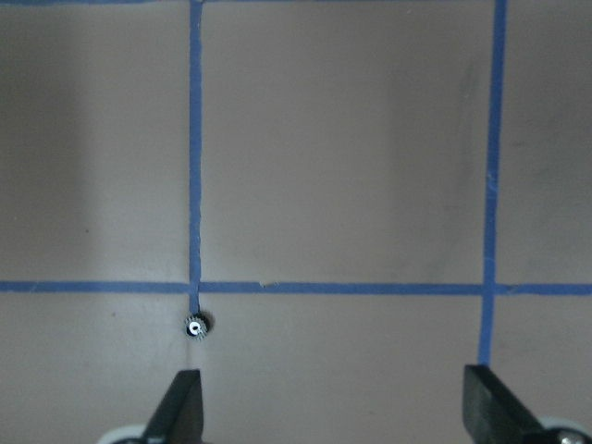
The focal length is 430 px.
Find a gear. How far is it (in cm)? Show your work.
Location: (196, 324)
Opposite edges: (197, 314), (197, 339)
Size in pixels = 339 - 314 = 25 px
Physical size ≈ 2.2 cm
Depth = focal length × physical size / size in pixels = 430 × 2.2 / 25 = 37.8 cm
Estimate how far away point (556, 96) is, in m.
0.345
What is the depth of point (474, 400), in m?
0.136
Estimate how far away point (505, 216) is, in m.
0.354
